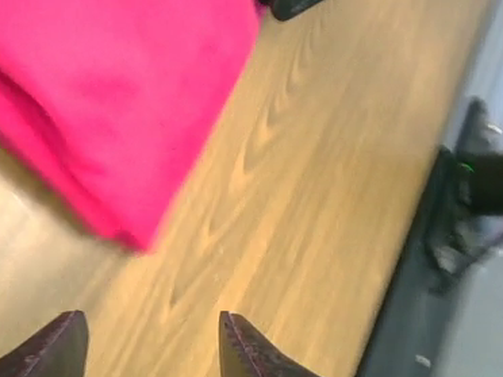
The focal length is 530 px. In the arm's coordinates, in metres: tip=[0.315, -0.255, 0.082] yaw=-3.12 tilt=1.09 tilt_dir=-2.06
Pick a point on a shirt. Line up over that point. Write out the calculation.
Shirt: at (49, 41)
Going straight down, the gripper lands at: (19, 304)
Gap right in the picture: about 0.005 m
Gap up in the picture: about 0.101 m
Picture right, in the arm's axes = (cos(yaw), sin(yaw)) = (cos(-3.12), sin(-3.12)) = (-1.000, -0.022)
Picture up, in the arm's axes = (-sin(yaw), cos(yaw)) = (0.022, -1.000)
Move = gap right * picture right + gap up * picture up = 0.005 * (-1.000, -0.022) + 0.101 * (0.022, -1.000) = (-0.003, -0.101) m
Target = tip + move = (0.315, -0.255) + (-0.003, -0.101) = (0.312, -0.356) m
Distance to move = sqrt((-0.003)^2 + (-0.101)^2) = 0.101 m
Already lined up (within 0.02 m)? 0.101 >= 0.02, so no
